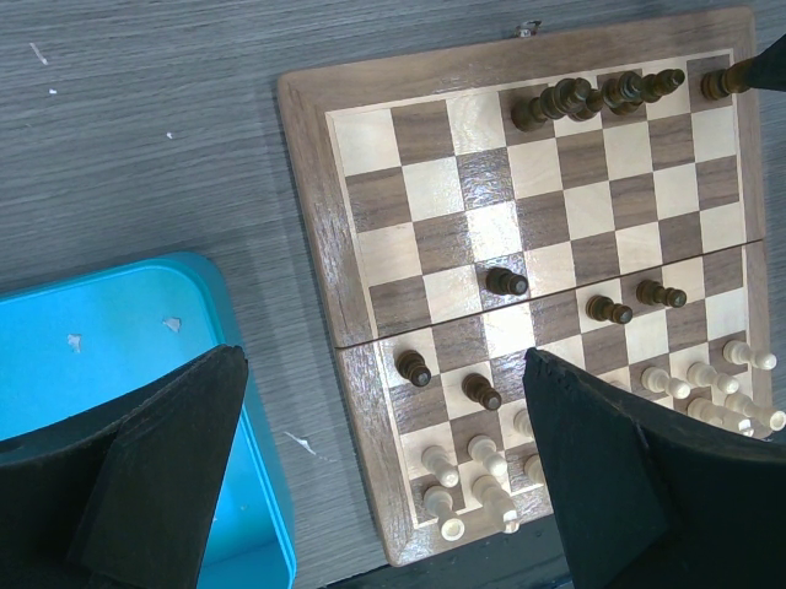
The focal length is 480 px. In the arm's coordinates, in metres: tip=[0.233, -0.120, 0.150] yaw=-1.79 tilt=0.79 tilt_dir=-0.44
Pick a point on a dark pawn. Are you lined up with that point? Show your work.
Dark pawn: pixel (475, 385)
Going straight down, the gripper lands at: (340, 308)
Error right in the image ≈ 0.076 m
Error up in the image ≈ -0.046 m
Image right, in the arm's axes = (cos(yaw), sin(yaw)) = (cos(-1.79), sin(-1.79)) = (-0.217, -0.976)
Image up, in the arm's axes = (-sin(yaw), cos(yaw)) = (0.976, -0.217)
Move = error right · image right + error up · image up = 0.076 · (-0.217, -0.976) + (-0.046) · (0.976, -0.217) = (-0.061, -0.064) m
New position = tip + move = (0.233, -0.120) + (-0.061, -0.064) = (0.172, -0.184) m
Length of the move = √((-0.061)² + (-0.064)²) = 0.088 m
Lined up (within 0.02 m)? 0.088 ≥ 0.02, so no
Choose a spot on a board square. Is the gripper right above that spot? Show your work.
Board square: pixel (421, 123)
Going straight down, the gripper lands at: (340, 308)
Error right in the image ≈ 0.043 m
Error up in the image ≈ 0.097 m
Image right, in the arm's axes = (cos(yaw), sin(yaw)) = (cos(-1.79), sin(-1.79)) = (-0.217, -0.976)
Image up, in the arm's axes = (-sin(yaw), cos(yaw)) = (0.976, -0.217)
Move = error right · image right + error up · image up = 0.043 · (-0.217, -0.976) + 0.097 · (0.976, -0.217) = (0.085, -0.063) m
New position = tip + move = (0.233, -0.120) + (0.085, -0.063) = (0.318, -0.183) m
Length of the move = √(0.085² + (-0.063)²) = 0.106 m
Lined up (within 0.02 m)? 0.106 ≥ 0.02, so no
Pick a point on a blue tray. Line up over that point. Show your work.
Blue tray: pixel (113, 312)
Going straight down, the gripper lands at: (340, 308)
Error right in the image ≈ -0.117 m
Error up in the image ≈ -0.003 m
Image right, in the arm's axes = (cos(yaw), sin(yaw)) = (cos(-1.79), sin(-1.79)) = (-0.217, -0.976)
Image up, in the arm's axes = (-sin(yaw), cos(yaw)) = (0.976, -0.217)
Move = error right · image right + error up · image up = -0.117 · (-0.217, -0.976) + (-0.003) · (0.976, -0.217) = (0.022, 0.115) m
New position = tip + move = (0.233, -0.120) + (0.022, 0.115) = (0.255, -0.005) m
Length of the move = √(0.022² + 0.115²) = 0.117 m
Lined up before moving (within 0.02 m)? 0.117 ≥ 0.02, so no
